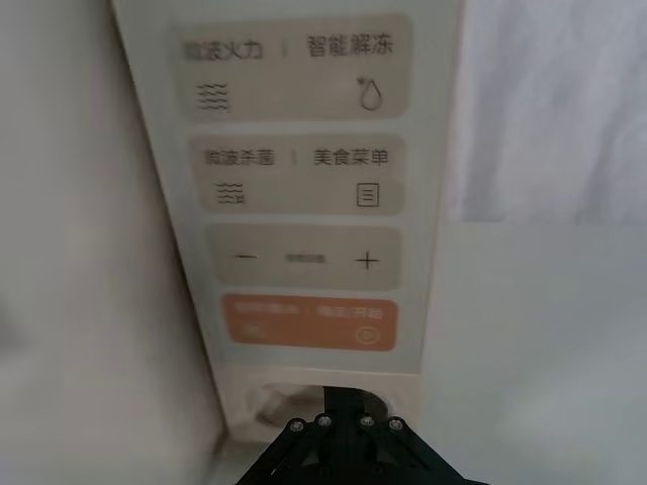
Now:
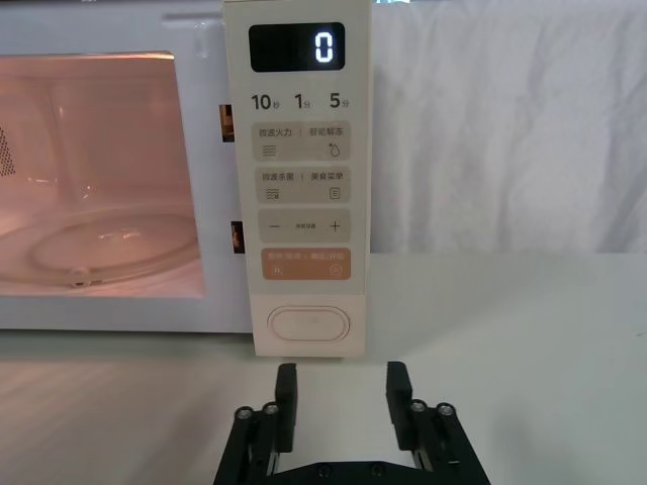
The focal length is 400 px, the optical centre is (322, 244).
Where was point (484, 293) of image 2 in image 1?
[590, 302]
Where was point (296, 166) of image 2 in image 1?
[280, 133]
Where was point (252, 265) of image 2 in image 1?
[207, 319]
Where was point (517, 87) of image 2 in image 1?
out of view
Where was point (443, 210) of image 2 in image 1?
[517, 159]
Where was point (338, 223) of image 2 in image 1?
[373, 256]
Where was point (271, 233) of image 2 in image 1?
[237, 269]
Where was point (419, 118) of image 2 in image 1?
[496, 21]
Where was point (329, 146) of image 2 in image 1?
[356, 83]
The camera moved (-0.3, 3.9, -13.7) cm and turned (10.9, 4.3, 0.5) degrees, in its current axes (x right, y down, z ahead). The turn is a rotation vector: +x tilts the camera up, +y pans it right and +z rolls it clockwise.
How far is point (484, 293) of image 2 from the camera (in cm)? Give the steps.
Match in image 1: (590, 302)
Lens distortion: small
With the camera's turn undone = (590, 302) rotated by (-10.9, -4.3, -0.5) degrees = (560, 376)
Disparity in y = 376 − 293 = 83 px
Pixels from centre = 376 − 244 = 132 px
Depth = (focal length × move down − pixels from centre × move ahead) ÷ disparity = (400 × 3.9 − 132 × (-13.7)) ÷ 83 = (1560 − (-1808.4)) ÷ 83 = 3368.4 ÷ 83 = 40.6 cm
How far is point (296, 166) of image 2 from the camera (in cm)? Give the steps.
Match in image 1: (280, 133)
Lens distortion: small
With the camera's turn undone = (280, 133) rotated by (-10.9, -4.3, -0.5) degrees = (251, 212)
Disparity in y = 212 − 166 = 46 px
Pixels from centre = 212 − 244 = -32 px
Depth = (focal length × move down − pixels from centre × move ahead) ÷ disparity = (400 × 3.9 − (-32) × (-13.7)) ÷ 46 = (1560 − 438.4) ÷ 46 = 1121.6 ÷ 46 = 24.4 cm
